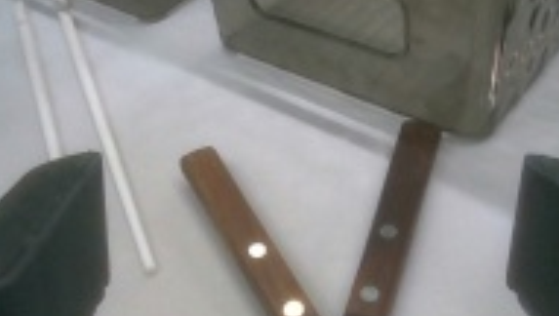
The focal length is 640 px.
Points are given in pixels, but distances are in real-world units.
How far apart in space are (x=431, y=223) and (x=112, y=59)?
0.20 m

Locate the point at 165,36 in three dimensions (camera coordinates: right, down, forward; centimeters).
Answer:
(-6.5, -6.8, 35.5)

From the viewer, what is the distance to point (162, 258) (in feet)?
0.78

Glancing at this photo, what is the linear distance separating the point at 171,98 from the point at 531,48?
16.4 cm

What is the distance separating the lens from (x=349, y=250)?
232 millimetres

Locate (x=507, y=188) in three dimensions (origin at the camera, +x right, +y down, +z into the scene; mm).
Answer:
(86, 12, 244)

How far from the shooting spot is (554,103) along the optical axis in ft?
0.90

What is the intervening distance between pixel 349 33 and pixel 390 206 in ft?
0.29

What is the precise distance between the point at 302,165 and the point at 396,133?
4.3 cm

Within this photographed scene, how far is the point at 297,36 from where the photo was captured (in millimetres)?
292

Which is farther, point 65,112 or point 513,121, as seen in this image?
point 65,112

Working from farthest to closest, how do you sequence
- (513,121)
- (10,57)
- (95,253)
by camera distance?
(10,57) → (513,121) → (95,253)

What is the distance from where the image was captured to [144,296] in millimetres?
227

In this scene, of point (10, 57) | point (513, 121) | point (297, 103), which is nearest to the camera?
point (513, 121)

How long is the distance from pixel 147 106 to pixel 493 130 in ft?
0.52

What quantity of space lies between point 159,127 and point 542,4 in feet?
0.56

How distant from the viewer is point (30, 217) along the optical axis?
7.5 centimetres

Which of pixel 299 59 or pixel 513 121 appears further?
pixel 299 59

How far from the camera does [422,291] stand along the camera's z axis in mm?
216

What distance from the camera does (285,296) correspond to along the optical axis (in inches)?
8.14

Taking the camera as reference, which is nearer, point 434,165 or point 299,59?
point 434,165

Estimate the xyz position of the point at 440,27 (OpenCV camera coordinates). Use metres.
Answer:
(0.059, -0.048, 0.235)

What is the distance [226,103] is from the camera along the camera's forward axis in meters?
0.30
